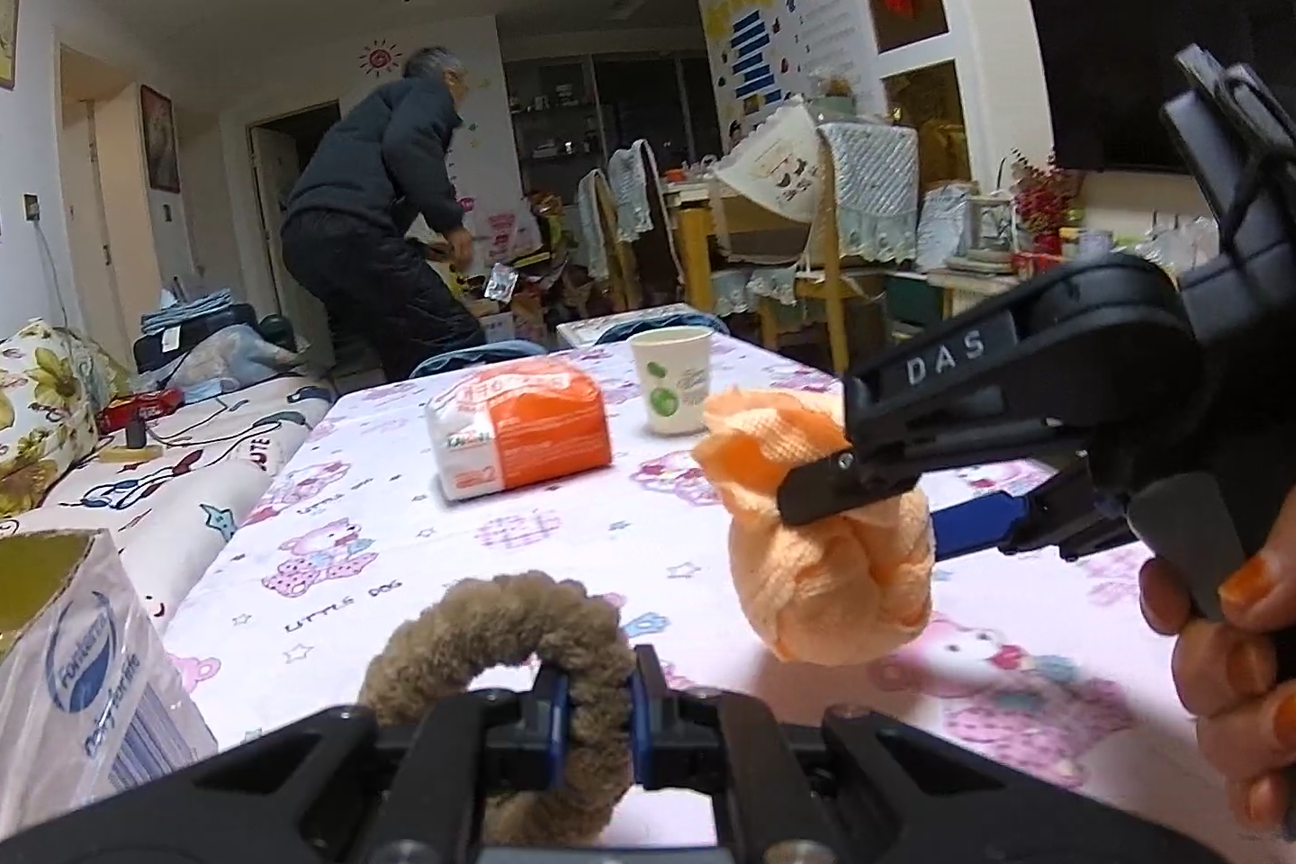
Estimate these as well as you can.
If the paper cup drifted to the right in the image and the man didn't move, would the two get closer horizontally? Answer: no
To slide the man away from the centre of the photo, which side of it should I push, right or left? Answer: right
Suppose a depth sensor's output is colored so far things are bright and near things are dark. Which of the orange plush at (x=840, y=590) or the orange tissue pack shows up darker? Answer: the orange plush
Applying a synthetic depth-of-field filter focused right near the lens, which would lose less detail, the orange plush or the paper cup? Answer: the orange plush
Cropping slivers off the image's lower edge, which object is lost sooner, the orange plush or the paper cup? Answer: the orange plush
